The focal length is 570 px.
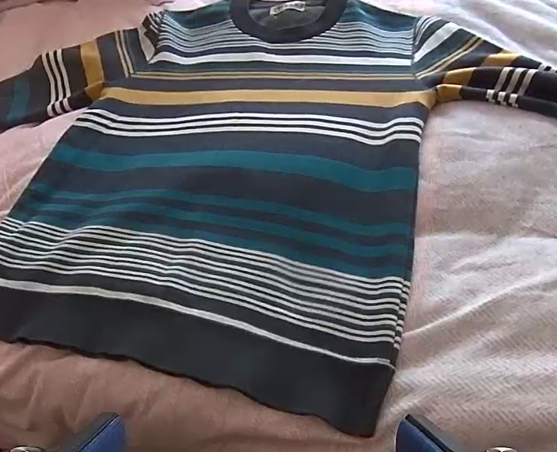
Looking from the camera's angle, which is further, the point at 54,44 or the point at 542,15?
the point at 54,44

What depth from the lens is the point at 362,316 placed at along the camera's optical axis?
461mm

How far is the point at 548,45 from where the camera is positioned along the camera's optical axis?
0.68m

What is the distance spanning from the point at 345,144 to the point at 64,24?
618 mm

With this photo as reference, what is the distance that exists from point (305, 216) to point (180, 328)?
6.10 inches

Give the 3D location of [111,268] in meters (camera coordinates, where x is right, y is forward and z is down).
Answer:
(-0.155, 0.522, 0.038)

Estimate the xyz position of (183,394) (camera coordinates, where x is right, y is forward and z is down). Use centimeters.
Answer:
(-7.7, 44.4, 13.4)

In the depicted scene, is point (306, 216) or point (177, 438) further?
point (306, 216)

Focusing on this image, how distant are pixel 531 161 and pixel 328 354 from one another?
0.29m

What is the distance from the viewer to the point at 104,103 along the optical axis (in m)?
0.72

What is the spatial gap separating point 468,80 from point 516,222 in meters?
0.20

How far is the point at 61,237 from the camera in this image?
559 millimetres

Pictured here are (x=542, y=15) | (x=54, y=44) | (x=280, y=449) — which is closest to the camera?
(x=280, y=449)

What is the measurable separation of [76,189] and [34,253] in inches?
3.78

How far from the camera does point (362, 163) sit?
569 millimetres

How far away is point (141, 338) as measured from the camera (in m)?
0.47

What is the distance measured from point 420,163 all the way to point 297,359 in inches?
9.36

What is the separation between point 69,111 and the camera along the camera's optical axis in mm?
748

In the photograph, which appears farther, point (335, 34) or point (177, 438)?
point (335, 34)

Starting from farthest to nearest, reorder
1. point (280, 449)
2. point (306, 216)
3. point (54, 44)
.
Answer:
1. point (54, 44)
2. point (306, 216)
3. point (280, 449)

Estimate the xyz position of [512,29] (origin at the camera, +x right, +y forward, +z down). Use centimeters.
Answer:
(31.9, 71.3, -27.5)

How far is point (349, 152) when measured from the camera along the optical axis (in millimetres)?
582

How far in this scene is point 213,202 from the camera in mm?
562
